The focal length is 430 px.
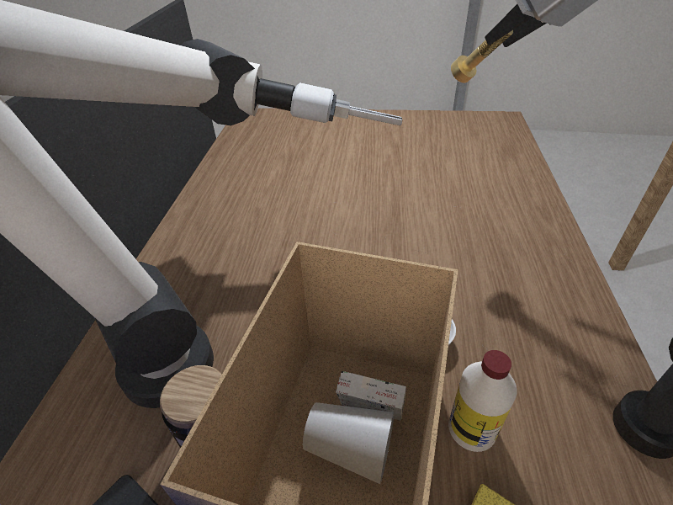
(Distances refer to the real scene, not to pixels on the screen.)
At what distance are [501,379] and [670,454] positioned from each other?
0.869ft

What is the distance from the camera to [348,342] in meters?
0.65

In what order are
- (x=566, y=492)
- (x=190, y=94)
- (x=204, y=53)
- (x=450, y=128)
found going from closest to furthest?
(x=566, y=492) → (x=190, y=94) → (x=204, y=53) → (x=450, y=128)

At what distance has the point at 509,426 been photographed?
582 mm

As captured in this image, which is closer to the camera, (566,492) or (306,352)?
(566,492)

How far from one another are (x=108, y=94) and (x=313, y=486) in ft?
1.70

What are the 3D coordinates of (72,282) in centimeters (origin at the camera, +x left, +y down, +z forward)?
(28.5, 3.2, 46.3)

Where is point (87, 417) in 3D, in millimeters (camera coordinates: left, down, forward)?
(355, 235, 611)

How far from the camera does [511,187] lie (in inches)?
39.77

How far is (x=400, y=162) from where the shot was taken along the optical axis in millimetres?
1113

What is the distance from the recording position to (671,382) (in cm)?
49.3

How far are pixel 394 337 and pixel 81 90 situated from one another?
479mm

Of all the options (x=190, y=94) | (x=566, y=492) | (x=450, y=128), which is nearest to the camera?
(x=566, y=492)

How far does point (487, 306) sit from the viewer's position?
0.74 m

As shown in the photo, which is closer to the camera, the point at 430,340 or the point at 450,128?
the point at 430,340

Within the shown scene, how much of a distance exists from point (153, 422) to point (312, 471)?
238 mm

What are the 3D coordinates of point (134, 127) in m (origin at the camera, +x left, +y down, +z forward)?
(0.475, -0.293, 1.007)

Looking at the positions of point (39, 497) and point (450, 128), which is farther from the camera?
point (450, 128)

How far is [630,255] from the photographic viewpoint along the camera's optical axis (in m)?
1.82

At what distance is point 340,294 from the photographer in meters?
0.58

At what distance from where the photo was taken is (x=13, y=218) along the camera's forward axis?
392 mm

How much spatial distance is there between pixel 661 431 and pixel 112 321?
68.8 cm

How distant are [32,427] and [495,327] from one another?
2.316ft
